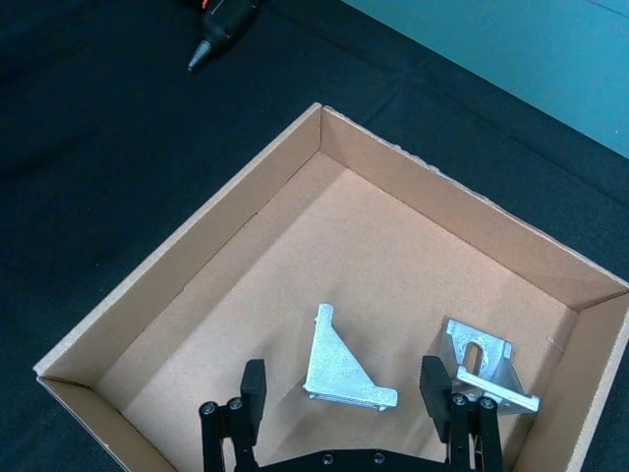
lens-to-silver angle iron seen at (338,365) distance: 16.8 cm
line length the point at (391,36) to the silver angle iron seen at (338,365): 28.2 cm
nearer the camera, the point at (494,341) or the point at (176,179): the point at (494,341)
